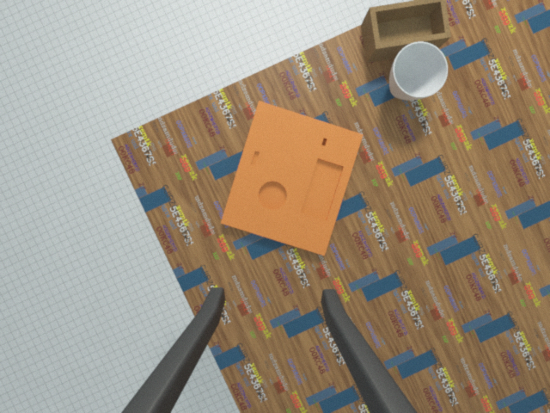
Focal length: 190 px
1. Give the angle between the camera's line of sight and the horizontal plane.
89°
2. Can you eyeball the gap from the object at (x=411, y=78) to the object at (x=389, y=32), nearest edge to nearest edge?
1.3 centimeters
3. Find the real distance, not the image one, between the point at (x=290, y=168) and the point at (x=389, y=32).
28.1 centimeters
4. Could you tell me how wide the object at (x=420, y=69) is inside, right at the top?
7.9 centimeters
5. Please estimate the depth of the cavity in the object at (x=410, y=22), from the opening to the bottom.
2.1 centimeters
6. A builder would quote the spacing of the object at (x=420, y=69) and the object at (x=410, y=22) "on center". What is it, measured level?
8.3 centimeters
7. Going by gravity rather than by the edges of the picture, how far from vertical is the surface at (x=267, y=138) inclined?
90°
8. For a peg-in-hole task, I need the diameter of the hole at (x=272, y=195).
4.7 centimeters
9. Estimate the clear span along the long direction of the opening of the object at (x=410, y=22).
10.3 centimeters
